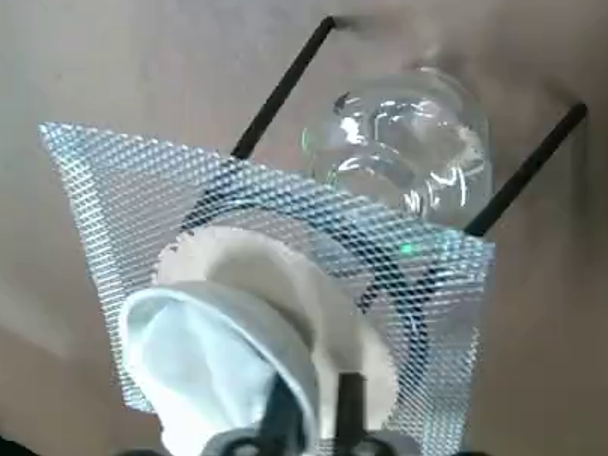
Query: Find which of the crucible @ (194, 361) and the surface at (148, 136) lies farther from the camera.
[A] the crucible @ (194, 361)
[B] the surface at (148, 136)
Result: B
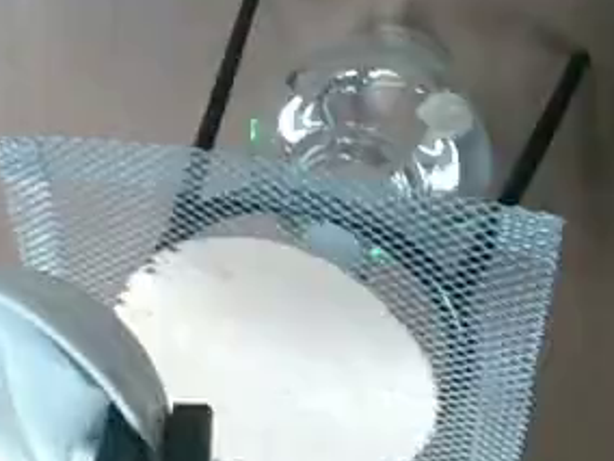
Query: Find which of the crucible @ (20, 373) and the white round cap @ (275, 356) lies farther from the camera.
[A] the white round cap
[B] the crucible
Result: A
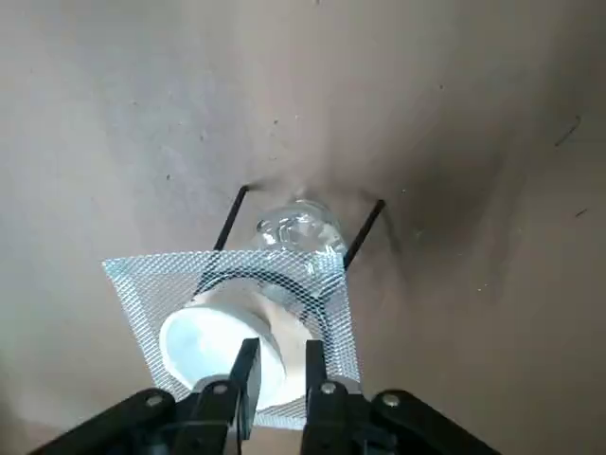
Query: Find which of the surface at (20, 323) and the crucible @ (221, 350) lies farther from the camera.
[A] the surface at (20, 323)
[B] the crucible @ (221, 350)
Result: A
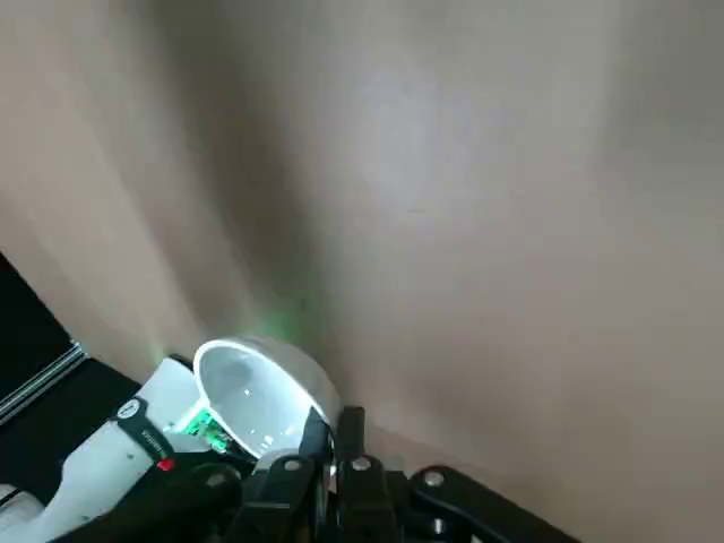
Query: Find which of the surface at (296, 295) and the crucible @ (258, 394) lies farther from the camera.
[A] the crucible @ (258, 394)
[B] the surface at (296, 295)
Result: B
